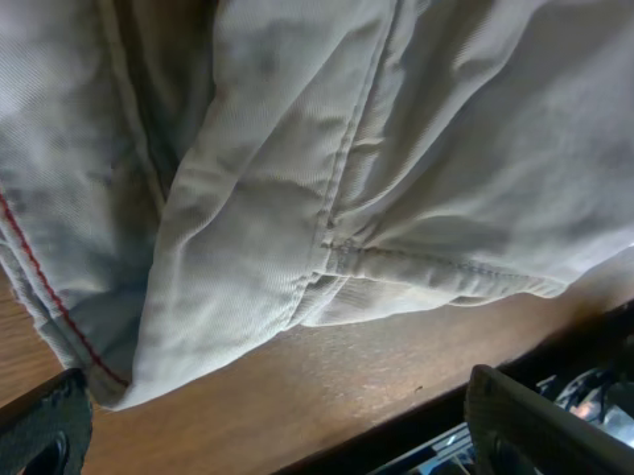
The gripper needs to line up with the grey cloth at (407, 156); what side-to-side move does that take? Right 0.035m.
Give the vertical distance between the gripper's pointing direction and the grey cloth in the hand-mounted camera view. Up 0.041m.
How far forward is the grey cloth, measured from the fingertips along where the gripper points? Approximately 0.045m.
